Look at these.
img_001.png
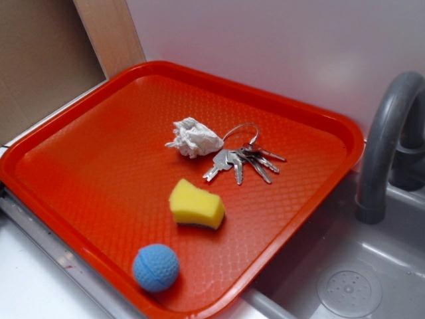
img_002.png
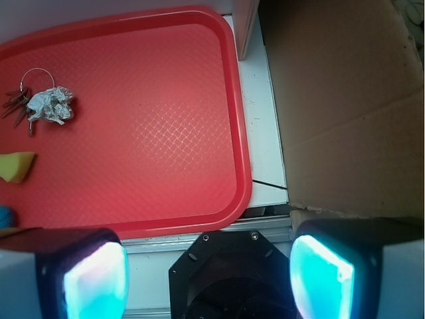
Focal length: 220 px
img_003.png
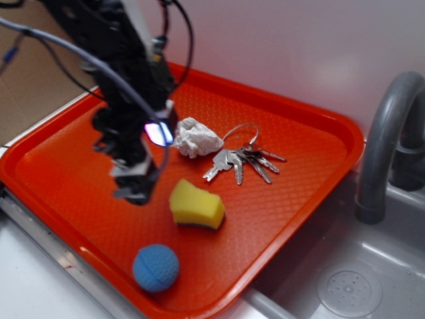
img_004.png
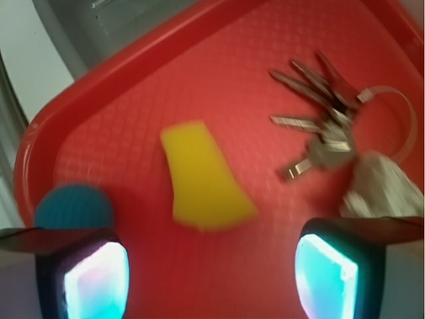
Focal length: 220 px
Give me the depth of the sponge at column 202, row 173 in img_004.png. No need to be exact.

Depth: 109 mm.

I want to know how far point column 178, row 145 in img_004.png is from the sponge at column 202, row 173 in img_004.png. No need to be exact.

It's about 18 mm.

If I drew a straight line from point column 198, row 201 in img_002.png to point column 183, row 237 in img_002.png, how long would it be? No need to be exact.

Roughly 51 mm in a straight line.

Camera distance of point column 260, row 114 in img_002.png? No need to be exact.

Estimated at 291 mm.

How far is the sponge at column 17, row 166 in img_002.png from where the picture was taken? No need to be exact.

Close to 263 mm.

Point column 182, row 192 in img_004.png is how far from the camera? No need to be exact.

Roughly 108 mm.

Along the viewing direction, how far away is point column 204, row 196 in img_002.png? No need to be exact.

Close to 283 mm.

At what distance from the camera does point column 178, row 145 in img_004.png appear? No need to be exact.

I'd estimate 111 mm.

